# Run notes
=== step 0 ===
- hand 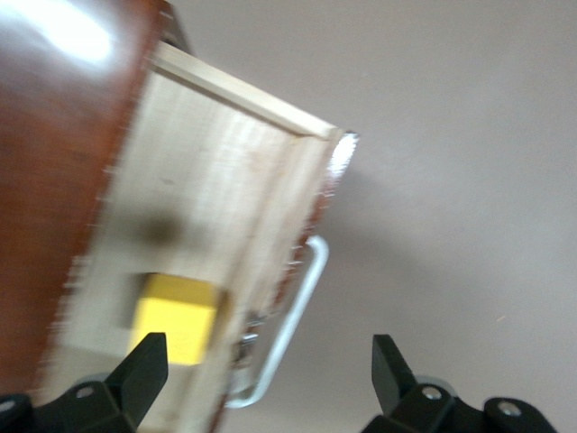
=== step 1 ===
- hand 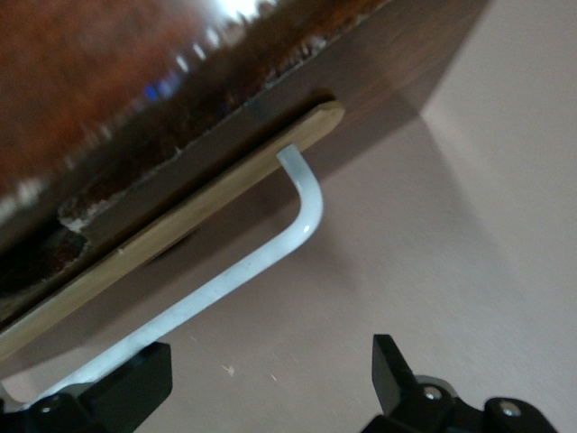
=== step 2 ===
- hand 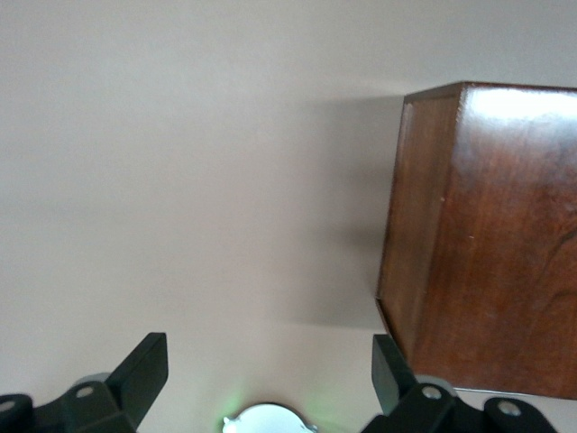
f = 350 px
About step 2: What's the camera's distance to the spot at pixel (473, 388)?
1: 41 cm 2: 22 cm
1
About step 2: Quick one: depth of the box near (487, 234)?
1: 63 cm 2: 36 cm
2
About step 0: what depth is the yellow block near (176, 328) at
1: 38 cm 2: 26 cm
2
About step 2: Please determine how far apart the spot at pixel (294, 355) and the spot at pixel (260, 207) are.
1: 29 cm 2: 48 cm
1
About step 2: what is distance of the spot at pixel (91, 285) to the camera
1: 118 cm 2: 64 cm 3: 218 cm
2
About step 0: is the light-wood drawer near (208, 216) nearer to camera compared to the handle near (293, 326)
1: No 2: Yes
2
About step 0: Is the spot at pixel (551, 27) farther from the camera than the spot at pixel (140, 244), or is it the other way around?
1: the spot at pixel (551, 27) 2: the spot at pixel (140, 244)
1
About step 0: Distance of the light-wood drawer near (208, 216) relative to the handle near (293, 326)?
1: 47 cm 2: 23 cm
2
